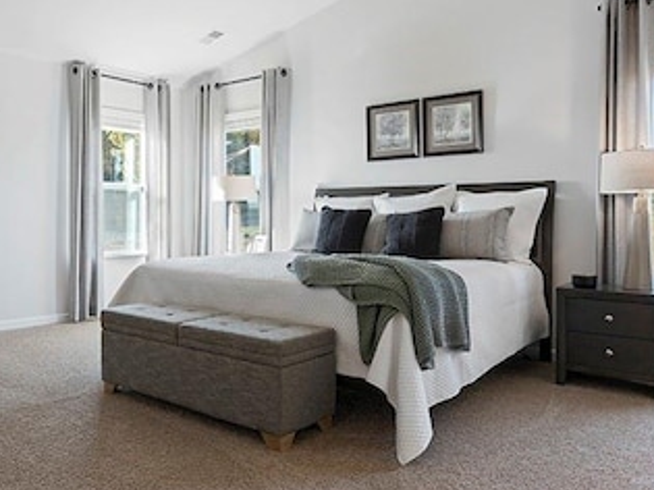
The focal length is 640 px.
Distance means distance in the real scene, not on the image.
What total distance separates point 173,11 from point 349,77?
1.65 meters

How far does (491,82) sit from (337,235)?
5.49 feet

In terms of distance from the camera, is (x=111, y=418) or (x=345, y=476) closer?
(x=345, y=476)

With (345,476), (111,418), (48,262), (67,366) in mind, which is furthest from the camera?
(48,262)

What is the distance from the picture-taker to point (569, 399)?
3885mm

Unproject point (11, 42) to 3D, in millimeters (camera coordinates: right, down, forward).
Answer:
(-2710, -1743, 5050)

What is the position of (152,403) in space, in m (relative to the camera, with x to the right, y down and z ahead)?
(-0.96, 0.87, 3.38)

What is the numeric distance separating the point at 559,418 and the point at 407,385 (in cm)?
114

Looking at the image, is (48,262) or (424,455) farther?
(48,262)

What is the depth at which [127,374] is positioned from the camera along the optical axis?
3378 mm

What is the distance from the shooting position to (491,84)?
5080 millimetres

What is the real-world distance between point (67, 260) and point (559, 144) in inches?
168

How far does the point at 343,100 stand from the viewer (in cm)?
577

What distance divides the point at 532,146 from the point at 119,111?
3.93 metres

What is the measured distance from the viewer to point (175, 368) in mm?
3140

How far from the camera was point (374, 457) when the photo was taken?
9.21 ft

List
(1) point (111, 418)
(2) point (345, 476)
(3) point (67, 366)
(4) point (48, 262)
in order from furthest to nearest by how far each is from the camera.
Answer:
(4) point (48, 262), (3) point (67, 366), (1) point (111, 418), (2) point (345, 476)

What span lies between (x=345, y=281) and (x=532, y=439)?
44.1 inches

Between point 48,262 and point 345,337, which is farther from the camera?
point 48,262

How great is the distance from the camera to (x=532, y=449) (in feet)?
9.97

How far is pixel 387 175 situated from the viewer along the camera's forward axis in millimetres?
5526

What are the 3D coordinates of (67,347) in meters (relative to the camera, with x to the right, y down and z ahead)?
(-1.99, 0.79, 4.65)

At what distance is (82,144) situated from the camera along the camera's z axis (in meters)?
5.72
